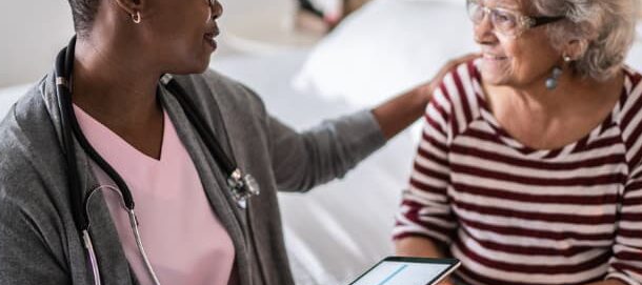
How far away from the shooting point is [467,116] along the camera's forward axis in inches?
55.4

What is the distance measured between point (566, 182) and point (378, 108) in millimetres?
414

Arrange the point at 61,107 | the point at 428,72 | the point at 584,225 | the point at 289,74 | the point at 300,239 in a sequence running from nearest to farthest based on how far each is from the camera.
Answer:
the point at 61,107 → the point at 584,225 → the point at 300,239 → the point at 428,72 → the point at 289,74

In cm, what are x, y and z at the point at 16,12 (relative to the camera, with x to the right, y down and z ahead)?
(-111, -48, 303)

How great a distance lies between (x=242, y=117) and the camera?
136 cm

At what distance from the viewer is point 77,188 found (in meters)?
1.05

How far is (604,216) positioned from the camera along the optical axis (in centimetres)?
130

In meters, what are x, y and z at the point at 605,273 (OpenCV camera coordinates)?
(0.48, 0.22, 1.33)

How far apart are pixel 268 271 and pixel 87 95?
0.44 meters

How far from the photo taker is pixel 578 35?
51.3 inches

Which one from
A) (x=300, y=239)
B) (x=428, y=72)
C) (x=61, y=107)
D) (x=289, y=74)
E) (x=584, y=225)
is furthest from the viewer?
(x=289, y=74)

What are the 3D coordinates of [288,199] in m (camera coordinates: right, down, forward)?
(-0.07, 0.13, 1.89)

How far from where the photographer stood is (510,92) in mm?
1399

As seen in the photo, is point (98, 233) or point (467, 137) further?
point (467, 137)

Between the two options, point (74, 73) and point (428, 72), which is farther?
point (428, 72)

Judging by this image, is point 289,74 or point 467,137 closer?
point 467,137

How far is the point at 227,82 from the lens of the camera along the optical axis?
1.38 meters

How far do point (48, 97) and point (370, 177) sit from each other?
1041mm

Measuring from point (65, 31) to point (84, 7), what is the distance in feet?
7.10

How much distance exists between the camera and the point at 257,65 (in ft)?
8.62

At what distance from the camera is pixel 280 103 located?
2.33 metres

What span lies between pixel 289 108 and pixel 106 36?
1.24 meters

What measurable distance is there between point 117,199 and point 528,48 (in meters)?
0.69
